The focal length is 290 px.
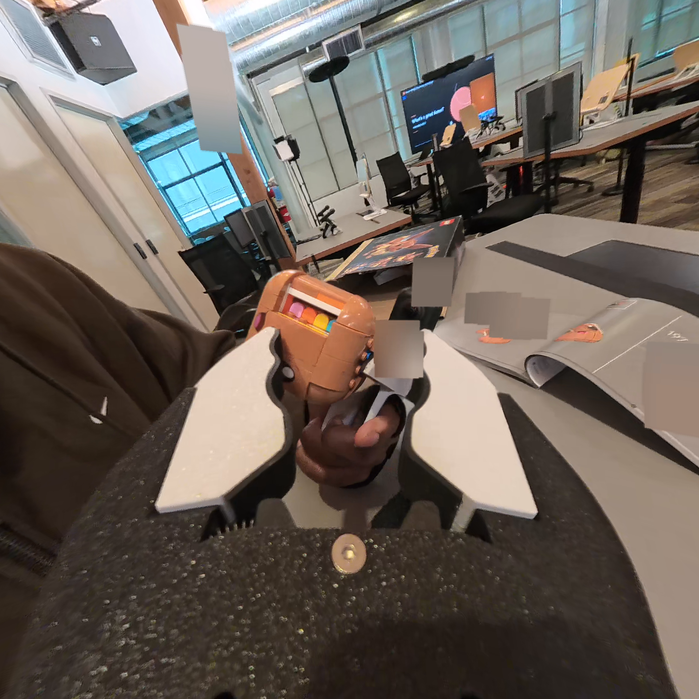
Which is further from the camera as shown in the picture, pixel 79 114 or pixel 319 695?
pixel 79 114

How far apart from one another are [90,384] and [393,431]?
29.2cm

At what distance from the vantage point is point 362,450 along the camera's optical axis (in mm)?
210

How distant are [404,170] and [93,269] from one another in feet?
13.06

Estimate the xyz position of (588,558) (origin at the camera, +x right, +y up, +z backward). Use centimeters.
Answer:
(4.4, -3.8, -5.4)

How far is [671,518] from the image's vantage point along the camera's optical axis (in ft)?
0.63

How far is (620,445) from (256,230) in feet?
5.88

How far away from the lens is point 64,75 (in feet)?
8.56

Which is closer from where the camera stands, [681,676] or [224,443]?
[224,443]

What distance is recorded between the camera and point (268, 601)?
44 millimetres

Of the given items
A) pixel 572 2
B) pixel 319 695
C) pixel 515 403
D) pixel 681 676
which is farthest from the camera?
pixel 572 2

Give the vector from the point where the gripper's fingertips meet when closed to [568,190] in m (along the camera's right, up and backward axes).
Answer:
(2.611, 1.890, -3.352)

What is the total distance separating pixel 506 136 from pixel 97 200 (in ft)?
11.85

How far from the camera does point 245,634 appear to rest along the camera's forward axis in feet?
0.14

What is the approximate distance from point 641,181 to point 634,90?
2.92 metres

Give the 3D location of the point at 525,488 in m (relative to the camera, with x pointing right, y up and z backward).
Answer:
(0.039, -0.031, -0.065)

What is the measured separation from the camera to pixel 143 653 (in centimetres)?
3.9

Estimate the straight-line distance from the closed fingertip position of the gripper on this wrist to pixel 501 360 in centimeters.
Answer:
28.0

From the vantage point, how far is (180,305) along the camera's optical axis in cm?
305.4

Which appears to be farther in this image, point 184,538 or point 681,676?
point 681,676

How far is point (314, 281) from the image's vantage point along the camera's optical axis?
156 millimetres

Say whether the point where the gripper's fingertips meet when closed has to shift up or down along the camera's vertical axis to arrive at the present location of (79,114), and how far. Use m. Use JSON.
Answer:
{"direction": "up", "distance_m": 2.192}

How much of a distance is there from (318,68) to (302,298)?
11.406 ft

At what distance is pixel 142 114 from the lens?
3481mm

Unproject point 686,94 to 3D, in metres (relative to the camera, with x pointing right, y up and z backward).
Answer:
(3.656, 2.771, -3.182)

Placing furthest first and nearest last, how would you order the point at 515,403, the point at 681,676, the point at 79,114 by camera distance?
1. the point at 79,114
2. the point at 681,676
3. the point at 515,403

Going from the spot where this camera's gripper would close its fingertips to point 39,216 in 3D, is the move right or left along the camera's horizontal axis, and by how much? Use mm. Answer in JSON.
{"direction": "left", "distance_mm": 2075}
